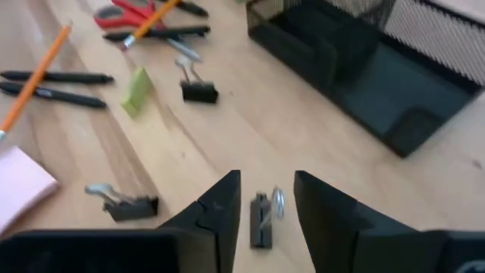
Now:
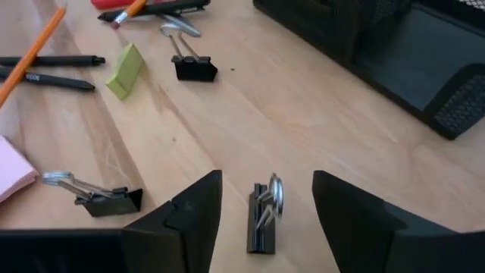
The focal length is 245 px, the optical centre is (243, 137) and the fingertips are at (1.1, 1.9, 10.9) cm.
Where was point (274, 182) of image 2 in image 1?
[277, 192]
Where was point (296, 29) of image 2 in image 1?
[286, 60]
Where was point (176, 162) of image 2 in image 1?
[187, 175]
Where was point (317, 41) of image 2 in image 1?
[303, 73]
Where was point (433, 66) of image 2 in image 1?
[392, 98]
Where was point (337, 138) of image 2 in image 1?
[318, 155]
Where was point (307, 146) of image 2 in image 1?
[295, 161]
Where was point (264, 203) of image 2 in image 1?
[266, 208]
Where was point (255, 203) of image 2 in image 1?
[258, 208]
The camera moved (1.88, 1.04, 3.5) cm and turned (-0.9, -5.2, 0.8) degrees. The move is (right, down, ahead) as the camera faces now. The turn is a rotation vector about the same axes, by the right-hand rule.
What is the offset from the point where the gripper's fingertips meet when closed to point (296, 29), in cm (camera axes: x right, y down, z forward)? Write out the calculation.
Same point in image 1: (286, 60)
Lens distortion: small, but there's too little parallax to triangulate reliably
Depth ≈ 21.1 cm
Right of the camera = (x - centre x) · depth / focal length = (296 - 243) · 21.1 / 245 = 4.6 cm
Down from the camera = (y - centre y) · depth / focal length = (29 - 137) · 21.1 / 245 = -9.3 cm
Offset = (right, down, depth) - fingertips = (4.6, -9.3, 21.1) - (1.1, 1.9, 10.9) = (3.5, -11.2, 10.2) cm
Between the fingers? no
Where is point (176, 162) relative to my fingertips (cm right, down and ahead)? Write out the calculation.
Same point in image 1: (187, 175)
Lens distortion: small
Corrected for the turn = (187, 175) rotated by (0.9, 5.2, -0.8) degrees = (211, 171)
Disparity in x = 211 - 176 = 35 px
Pixels from centre = 211 - 243 = -32 px
Depth = (focal length · move right - pixels from centre · move ahead) / disparity = (245 · 1.88 - (-32) · 3.5) / 35 = (460.6 - (-112)) / 35 = 572.6 / 35 = 16.4 cm
Right of the camera = (x - centre x) · depth / focal length = (176 - 243) · 16.4 / 245 = -4.5 cm
Down from the camera = (y - centre y) · depth / focal length = (162 - 137) · 16.4 / 245 = 1.7 cm
Offset = (right, down, depth) - fingertips = (-4.5, 1.7, 16.4) - (1.1, 1.9, 10.9) = (-5.6, -0.2, 5.5) cm
Between the fingers? no
